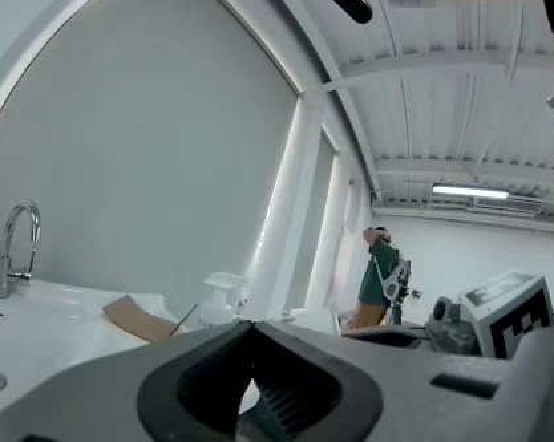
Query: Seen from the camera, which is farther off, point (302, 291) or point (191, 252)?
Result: Point (302, 291).
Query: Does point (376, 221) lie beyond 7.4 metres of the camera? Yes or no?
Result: No.
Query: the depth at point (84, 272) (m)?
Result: ~0.55 metres.
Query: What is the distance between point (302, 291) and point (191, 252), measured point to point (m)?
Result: ~1.58 metres.
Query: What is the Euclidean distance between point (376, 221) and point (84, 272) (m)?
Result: ~4.63 metres.
